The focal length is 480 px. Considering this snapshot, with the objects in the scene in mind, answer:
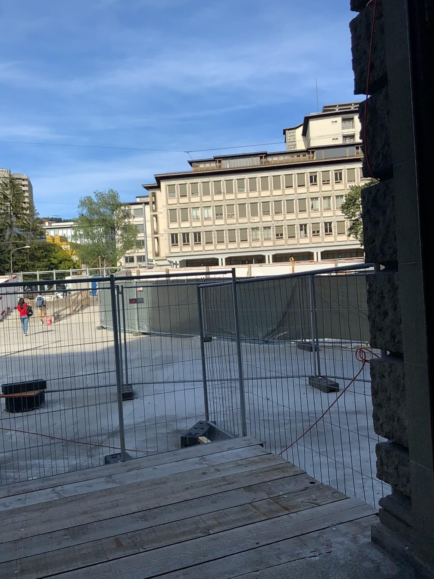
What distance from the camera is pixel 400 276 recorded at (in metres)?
2.47

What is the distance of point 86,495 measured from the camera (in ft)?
12.4

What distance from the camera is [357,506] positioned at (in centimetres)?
330

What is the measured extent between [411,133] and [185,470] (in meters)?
3.25

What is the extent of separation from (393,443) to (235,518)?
125 centimetres

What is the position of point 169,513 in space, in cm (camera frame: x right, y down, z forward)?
(-33, 162, 339)

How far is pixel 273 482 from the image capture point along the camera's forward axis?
3.86 metres

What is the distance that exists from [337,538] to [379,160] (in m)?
2.24

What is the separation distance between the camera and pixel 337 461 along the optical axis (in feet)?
15.7

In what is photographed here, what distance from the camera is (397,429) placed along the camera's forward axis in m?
2.64

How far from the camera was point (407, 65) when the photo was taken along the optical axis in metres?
2.09

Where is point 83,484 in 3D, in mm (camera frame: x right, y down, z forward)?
(-1101, 1669, 4008)

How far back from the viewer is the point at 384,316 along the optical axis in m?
2.67

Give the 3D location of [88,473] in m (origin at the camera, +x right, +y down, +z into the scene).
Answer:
(-1.14, 1.68, 4.28)

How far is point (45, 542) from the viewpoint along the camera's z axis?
3.11m
